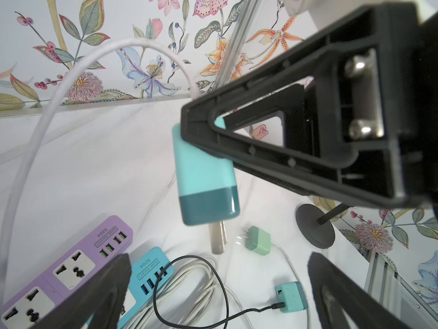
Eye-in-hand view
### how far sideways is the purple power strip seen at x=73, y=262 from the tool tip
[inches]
For the purple power strip seen at x=73, y=262: 8 inches to the left.

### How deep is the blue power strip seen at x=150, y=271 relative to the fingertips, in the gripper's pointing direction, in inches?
4 inches or so.

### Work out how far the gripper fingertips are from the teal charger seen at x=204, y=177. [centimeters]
Close to 5 centimeters.

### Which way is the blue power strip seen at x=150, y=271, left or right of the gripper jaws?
Left, no doubt.

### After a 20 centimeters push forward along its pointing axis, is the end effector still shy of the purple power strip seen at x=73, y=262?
No.

